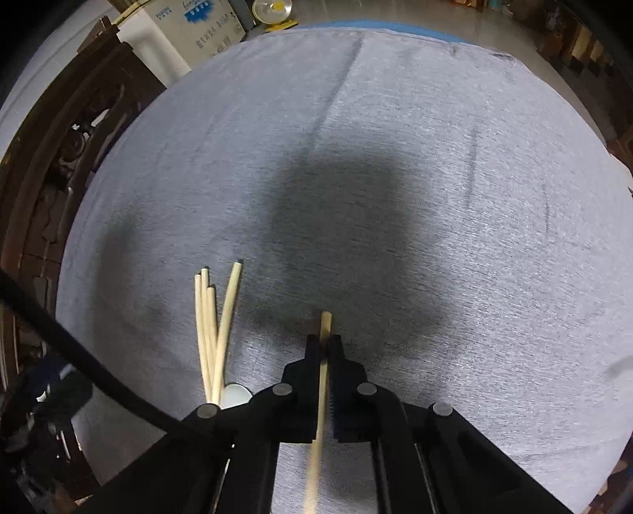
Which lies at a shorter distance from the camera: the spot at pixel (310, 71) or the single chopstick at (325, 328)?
Going with the single chopstick at (325, 328).
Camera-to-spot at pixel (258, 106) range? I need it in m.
Maybe 0.187 metres.
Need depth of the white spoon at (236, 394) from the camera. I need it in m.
Estimated at 0.136 metres.
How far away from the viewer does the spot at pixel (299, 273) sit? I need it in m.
About 0.149 metres from the camera.
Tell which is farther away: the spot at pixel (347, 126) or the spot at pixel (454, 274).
Looks like the spot at pixel (347, 126).
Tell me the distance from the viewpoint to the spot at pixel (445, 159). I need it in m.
The camera is 0.143 metres from the spot at pixel (445, 159).
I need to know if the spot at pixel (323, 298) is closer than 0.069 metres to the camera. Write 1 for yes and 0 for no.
0
